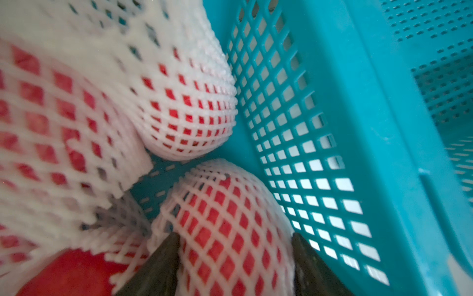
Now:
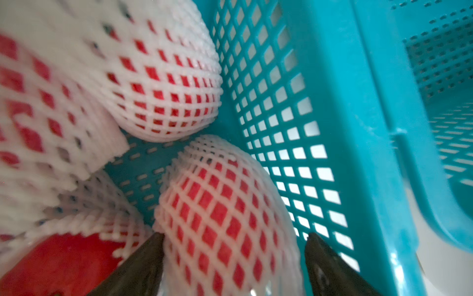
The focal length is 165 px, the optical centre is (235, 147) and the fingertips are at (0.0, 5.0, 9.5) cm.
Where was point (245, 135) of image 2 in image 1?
[259, 150]
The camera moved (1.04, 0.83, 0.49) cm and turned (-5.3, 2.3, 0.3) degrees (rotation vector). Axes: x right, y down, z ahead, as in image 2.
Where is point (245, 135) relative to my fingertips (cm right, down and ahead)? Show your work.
In image 1: (259, 150)
Lens distortion: small, but non-square pixels can throw off triangulation
Depth by eye: about 15.2 cm
Right of the camera = (x - centre x) * depth / focal length = (245 - 235) * 15.2 / 165 = 0.9 cm
Down from the camera = (y - centre y) * depth / focal length = (135 - 147) * 15.2 / 165 = -1.1 cm
From the fingertips = (right, down, depth) - fingertips = (0.9, -1.1, 15.2) - (0.0, 5.0, 9.5) = (0.9, -6.1, 5.7) cm
Between the fingers? no
